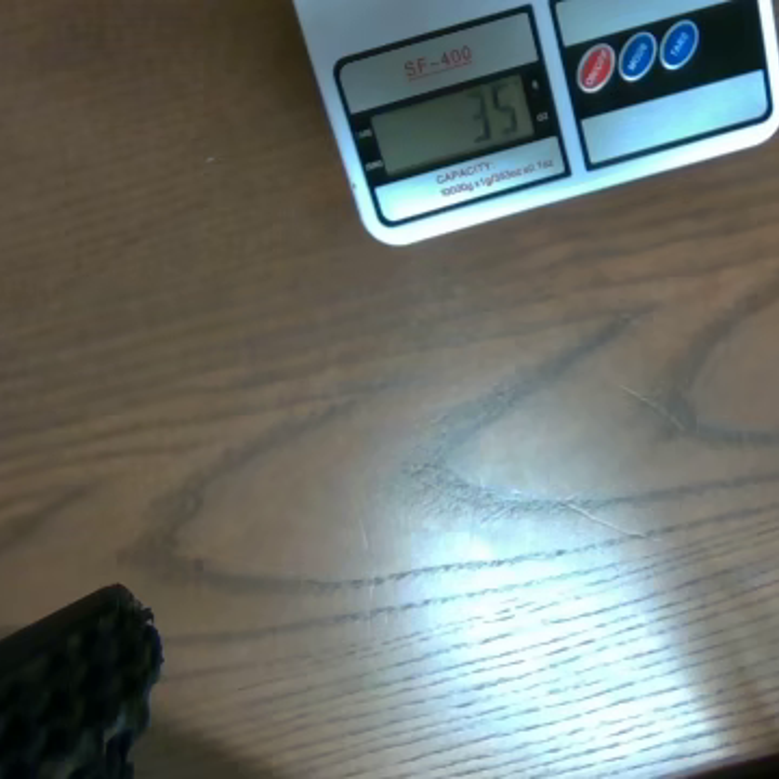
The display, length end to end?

0.051 m.

